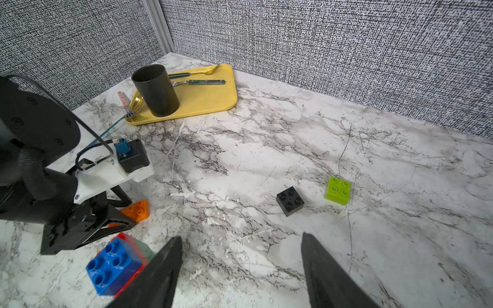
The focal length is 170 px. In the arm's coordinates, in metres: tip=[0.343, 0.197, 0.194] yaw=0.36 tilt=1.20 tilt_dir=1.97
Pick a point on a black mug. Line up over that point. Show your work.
Black mug: at (151, 80)
Where the gripper would land: (254, 287)
Offset right in the image ≈ -0.217 m
Offset up in the image ≈ 0.347 m
Image right, in the arm's axes = (cos(yaw), sin(yaw)) = (cos(0.36), sin(0.36)) = (0.936, 0.352)
Image up, in the arm's axes = (-sin(yaw), cos(yaw)) = (-0.352, 0.936)
Move = offset right · image right + offset up · image up = -0.217 · (0.936, 0.352) + 0.347 · (-0.352, 0.936) = (-0.325, 0.248) m
Target = tip + move = (0.343, 0.197) + (-0.325, 0.248) = (0.018, 0.445) m
Distance to move = √((-0.325)² + 0.248²) = 0.409 m
Lined up before the move (within 0.02 m)? 0.409 ≥ 0.02, so no
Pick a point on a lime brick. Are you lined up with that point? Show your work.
Lime brick: at (338, 191)
Where the gripper would land: (254, 287)
Offset right in the image ≈ 0.141 m
Offset up in the image ≈ 0.114 m
Image right, in the arm's axes = (cos(yaw), sin(yaw)) = (cos(0.36), sin(0.36)) = (0.936, 0.352)
Image up, in the arm's axes = (-sin(yaw), cos(yaw)) = (-0.352, 0.936)
Move = offset right · image right + offset up · image up = 0.141 · (0.936, 0.352) + 0.114 · (-0.352, 0.936) = (0.092, 0.156) m
Target = tip + move = (0.343, 0.197) + (0.092, 0.156) = (0.435, 0.353) m
Distance to move = √(0.092² + 0.156²) = 0.181 m
Lined up (within 0.02 m)? 0.181 ≥ 0.02, so no
